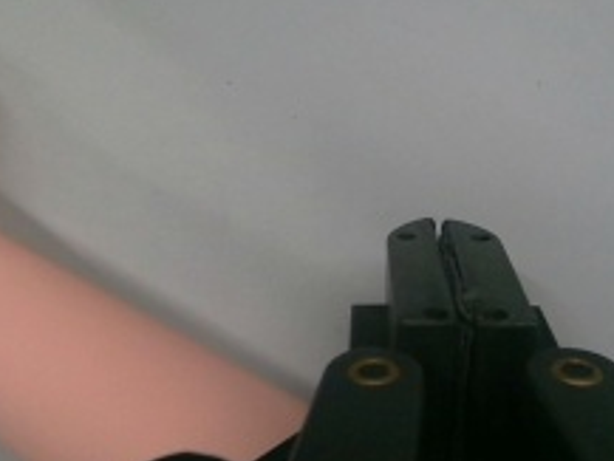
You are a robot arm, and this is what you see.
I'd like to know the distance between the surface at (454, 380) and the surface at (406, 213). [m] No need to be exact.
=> 0.05
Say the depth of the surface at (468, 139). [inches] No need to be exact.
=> 5
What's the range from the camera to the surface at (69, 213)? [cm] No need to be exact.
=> 13
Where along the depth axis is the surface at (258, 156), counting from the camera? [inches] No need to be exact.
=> 5
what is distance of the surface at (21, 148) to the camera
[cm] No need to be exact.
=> 13
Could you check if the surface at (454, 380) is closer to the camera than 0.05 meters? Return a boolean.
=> false
